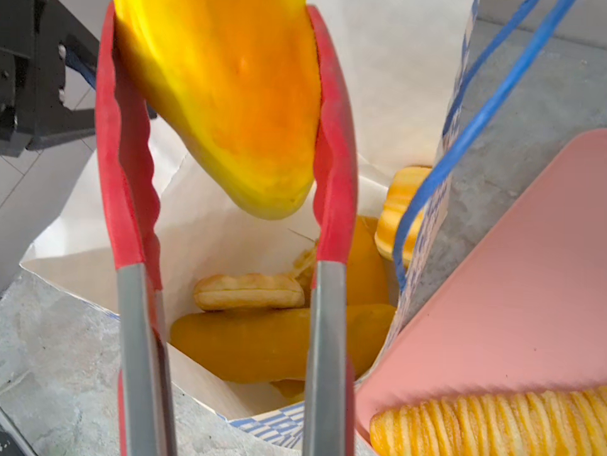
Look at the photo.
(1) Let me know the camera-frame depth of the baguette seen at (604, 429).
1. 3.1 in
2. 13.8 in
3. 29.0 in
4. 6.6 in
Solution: 2. 13.8 in
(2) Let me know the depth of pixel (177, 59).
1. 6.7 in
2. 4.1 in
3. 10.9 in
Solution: 2. 4.1 in
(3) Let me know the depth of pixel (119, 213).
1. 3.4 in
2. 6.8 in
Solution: 1. 3.4 in
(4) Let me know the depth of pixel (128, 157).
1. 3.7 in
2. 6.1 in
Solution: 1. 3.7 in
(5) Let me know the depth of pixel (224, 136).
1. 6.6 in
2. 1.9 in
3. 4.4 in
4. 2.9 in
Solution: 3. 4.4 in
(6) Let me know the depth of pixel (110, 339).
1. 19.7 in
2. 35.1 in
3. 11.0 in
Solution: 1. 19.7 in
